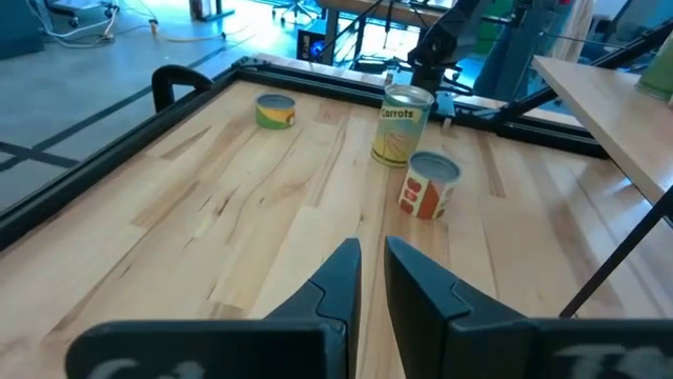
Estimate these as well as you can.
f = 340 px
1. If the green-labelled can located at column 274, row 114 tows the red-labelled can located at column 433, row 173 behind it, which way is the pair heading in the image, right or left?
Left.
2. Scanning the image from right to left, is the green-labelled can located at column 274, row 114 passed before the yellow-green can located at column 407, row 99?
No.
